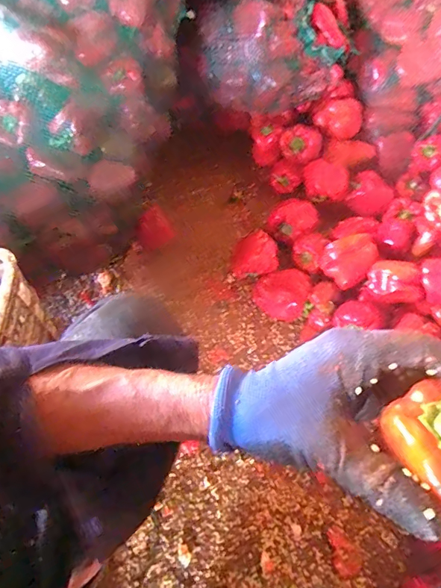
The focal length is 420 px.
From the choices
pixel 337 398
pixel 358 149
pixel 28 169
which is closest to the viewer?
pixel 337 398

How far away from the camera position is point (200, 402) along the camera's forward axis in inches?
11.81

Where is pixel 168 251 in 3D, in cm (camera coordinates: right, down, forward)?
(-12.9, -10.8, 101.1)

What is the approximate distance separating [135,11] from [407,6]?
69.2 centimetres

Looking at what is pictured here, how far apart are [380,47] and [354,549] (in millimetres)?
1074

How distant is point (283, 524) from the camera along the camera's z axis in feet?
2.503

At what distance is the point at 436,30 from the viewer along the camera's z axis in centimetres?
97.5

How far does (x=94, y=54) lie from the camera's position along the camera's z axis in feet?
2.504

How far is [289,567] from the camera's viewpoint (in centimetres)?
73.8

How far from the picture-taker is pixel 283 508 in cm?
77.2

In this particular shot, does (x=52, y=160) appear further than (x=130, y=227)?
No

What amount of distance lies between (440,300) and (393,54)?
2.073 feet

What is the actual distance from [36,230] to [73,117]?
0.214 metres

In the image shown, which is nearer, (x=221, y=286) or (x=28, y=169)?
(x=28, y=169)

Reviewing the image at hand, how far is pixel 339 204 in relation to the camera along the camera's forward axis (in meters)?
1.056

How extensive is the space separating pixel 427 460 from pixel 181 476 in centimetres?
62.2

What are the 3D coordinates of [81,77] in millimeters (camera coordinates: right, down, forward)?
(-272, -425, 766)

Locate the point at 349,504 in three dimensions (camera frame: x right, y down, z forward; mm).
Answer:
(218, 354, 782)

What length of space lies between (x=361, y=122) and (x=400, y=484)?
958 mm

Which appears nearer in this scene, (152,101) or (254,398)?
(254,398)

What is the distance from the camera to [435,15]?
0.986m

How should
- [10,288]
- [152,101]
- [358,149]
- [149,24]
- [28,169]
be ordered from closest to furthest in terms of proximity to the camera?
[10,288]
[28,169]
[149,24]
[152,101]
[358,149]

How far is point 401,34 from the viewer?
993mm
